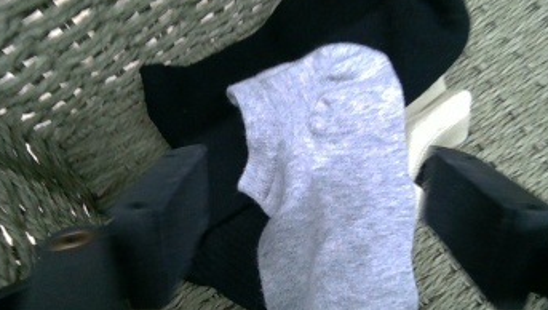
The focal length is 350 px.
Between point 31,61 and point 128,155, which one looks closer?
point 31,61

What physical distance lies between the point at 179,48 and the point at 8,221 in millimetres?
101

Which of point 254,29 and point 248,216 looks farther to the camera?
point 254,29

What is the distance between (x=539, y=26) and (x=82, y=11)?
8.83 inches

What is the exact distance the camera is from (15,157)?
0.456ft

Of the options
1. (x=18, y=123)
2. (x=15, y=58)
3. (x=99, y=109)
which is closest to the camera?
(x=15, y=58)

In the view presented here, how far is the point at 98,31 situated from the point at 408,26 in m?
0.129

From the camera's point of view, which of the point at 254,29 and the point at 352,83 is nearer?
the point at 352,83

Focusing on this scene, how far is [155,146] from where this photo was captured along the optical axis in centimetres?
18.3

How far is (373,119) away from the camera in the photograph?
0.139m

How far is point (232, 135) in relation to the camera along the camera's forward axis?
0.164 meters

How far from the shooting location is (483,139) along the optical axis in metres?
0.178

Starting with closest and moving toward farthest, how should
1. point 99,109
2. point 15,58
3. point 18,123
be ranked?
point 15,58 → point 18,123 → point 99,109

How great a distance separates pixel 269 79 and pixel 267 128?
0.074 feet

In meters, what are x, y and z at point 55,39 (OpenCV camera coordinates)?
(-0.077, -0.041, 0.128)

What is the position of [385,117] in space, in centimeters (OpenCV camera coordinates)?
(4.6, -1.5, 13.9)

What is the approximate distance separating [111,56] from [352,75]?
3.99 inches

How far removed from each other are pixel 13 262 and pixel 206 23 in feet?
0.402

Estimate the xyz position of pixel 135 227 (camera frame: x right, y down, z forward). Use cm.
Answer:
(-2.7, 1.4, 7.0)

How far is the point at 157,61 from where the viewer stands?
17.2cm

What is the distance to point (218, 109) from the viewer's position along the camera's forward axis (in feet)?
0.562

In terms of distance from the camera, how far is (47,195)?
0.143 m

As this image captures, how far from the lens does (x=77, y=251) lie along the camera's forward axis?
0.065 meters
